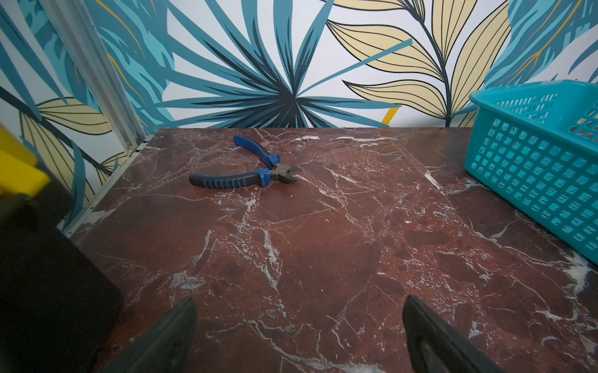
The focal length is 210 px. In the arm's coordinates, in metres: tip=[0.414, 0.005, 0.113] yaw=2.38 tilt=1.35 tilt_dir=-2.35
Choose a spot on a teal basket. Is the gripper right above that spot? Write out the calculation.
Teal basket: pixel (532, 153)
Where the gripper would land: (290, 365)
Offset right in the picture ≈ 0.272 m
Offset up in the picture ≈ 0.167 m
Picture right, in the arm's axes = (cos(yaw), sin(yaw)) = (cos(2.38), sin(2.38)) = (-0.724, 0.690)
Picture up, in the arm's axes = (-sin(yaw), cos(yaw)) = (-0.690, -0.724)
Move = offset right × picture right + offset up × picture up = 0.272 × (-0.724, 0.690) + 0.167 × (-0.690, -0.724) = (-0.312, 0.067) m
Target = tip + move = (0.414, 0.005) + (-0.312, 0.067) = (0.102, 0.072) m
Length of the move = √((-0.312)² + 0.067²) = 0.319 m
Lined up (within 0.02 m)? 0.319 ≥ 0.02, so no
